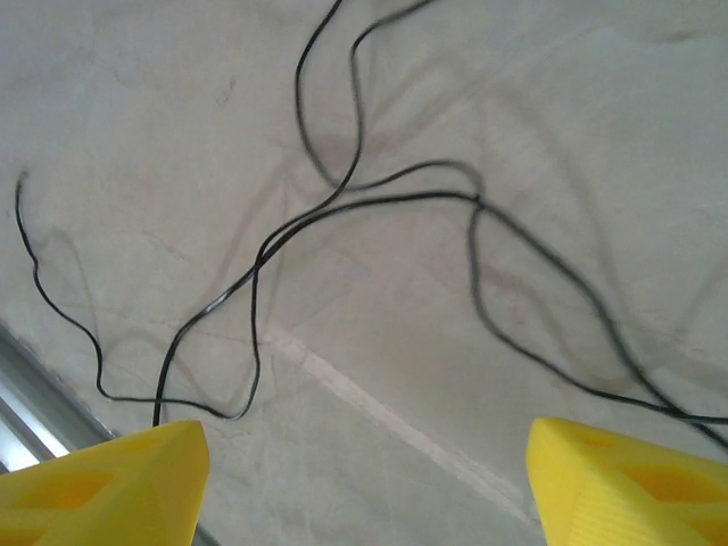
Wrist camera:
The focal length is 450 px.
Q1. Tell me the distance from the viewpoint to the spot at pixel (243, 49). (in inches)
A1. around 7 in

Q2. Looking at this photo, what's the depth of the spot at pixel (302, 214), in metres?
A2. around 0.17 m

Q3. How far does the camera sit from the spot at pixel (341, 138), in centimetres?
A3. around 17 cm

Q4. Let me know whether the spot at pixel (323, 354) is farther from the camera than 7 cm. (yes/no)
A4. yes

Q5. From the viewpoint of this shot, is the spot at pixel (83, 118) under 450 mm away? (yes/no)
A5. yes

